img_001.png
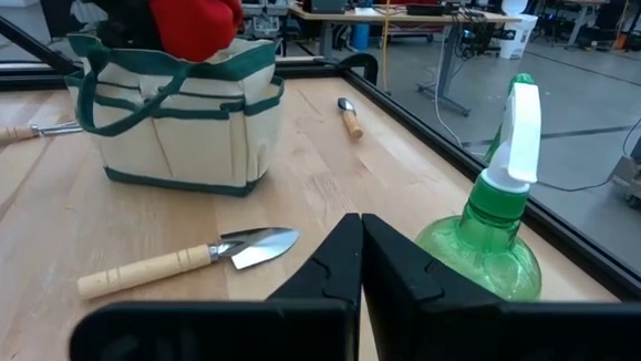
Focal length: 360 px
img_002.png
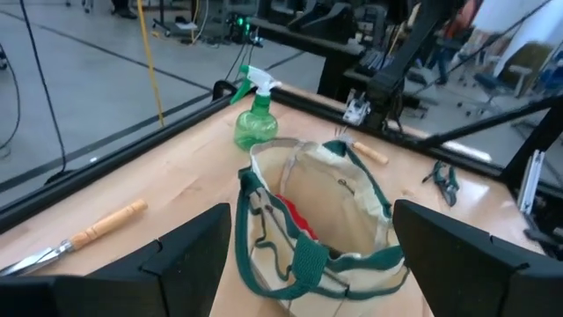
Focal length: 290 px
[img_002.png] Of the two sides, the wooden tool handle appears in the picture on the left.
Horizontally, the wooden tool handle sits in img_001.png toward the left.
